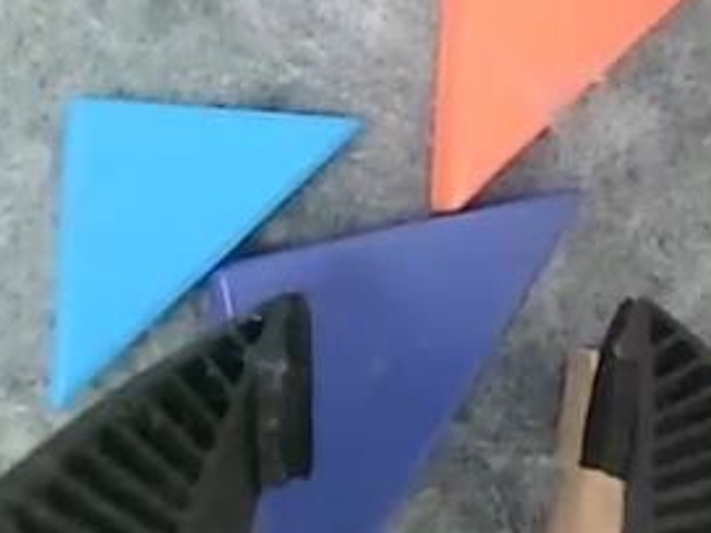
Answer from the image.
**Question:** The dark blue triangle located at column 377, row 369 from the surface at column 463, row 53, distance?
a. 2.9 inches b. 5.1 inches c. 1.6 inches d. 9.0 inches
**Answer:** c.

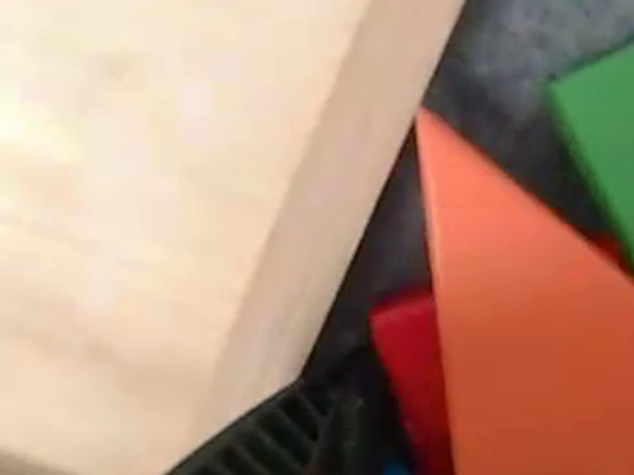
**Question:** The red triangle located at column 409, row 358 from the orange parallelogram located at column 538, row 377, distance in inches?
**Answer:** 0.7 inches

